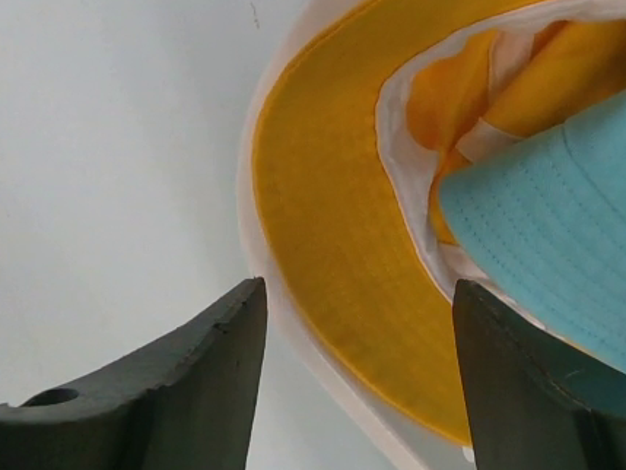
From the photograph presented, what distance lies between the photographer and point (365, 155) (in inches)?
7.15

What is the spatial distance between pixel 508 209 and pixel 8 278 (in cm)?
27.1

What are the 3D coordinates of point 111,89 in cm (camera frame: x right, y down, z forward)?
(-9.2, -6.7, 27.2)

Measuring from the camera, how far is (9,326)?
0.341 metres

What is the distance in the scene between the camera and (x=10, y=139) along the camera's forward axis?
0.974 ft

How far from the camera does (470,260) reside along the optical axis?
21.3 centimetres

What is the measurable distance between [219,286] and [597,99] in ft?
0.626

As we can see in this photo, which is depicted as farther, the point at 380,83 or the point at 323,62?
the point at 380,83

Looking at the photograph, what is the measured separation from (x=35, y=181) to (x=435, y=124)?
8.14 inches

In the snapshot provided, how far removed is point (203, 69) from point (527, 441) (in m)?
0.218

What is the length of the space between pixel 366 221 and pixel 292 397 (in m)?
0.151

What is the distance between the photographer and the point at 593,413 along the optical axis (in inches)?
2.45

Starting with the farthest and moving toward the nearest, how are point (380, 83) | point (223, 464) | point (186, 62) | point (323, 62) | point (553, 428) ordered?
point (186, 62) → point (380, 83) → point (323, 62) → point (223, 464) → point (553, 428)

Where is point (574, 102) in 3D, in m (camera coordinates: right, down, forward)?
(0.088, -0.045, 0.187)

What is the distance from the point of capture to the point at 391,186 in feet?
0.620

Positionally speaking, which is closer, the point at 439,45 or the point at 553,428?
the point at 553,428

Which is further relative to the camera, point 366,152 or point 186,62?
point 186,62

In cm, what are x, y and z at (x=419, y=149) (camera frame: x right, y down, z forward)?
(3.8, -3.1, 20.3)

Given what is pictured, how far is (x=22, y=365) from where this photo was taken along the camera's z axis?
349 mm

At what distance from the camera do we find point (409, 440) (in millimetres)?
174

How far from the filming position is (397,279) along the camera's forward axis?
0.189 m

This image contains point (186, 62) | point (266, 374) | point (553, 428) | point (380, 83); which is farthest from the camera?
point (266, 374)

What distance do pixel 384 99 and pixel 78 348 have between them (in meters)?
0.239
